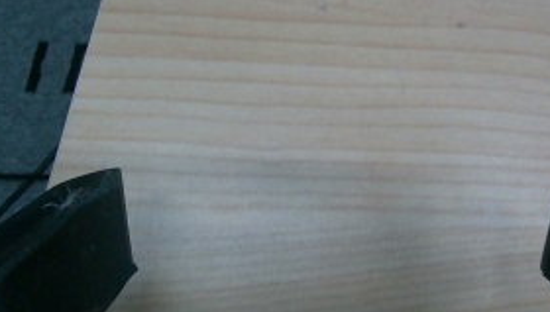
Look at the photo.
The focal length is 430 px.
Which is the more faraway one, the point at [537, 208] or the point at [549, 112]?
Options: the point at [549, 112] | the point at [537, 208]
Answer:
the point at [549, 112]
Camera distance of the point at [344, 50]?
Options: 15cm | 58cm | 112cm | 30cm
Answer:
15cm
Looking at this photo, what's the depth of the point at [327, 10]?
Options: 16cm | 3cm | 9cm | 5cm
Answer:
16cm
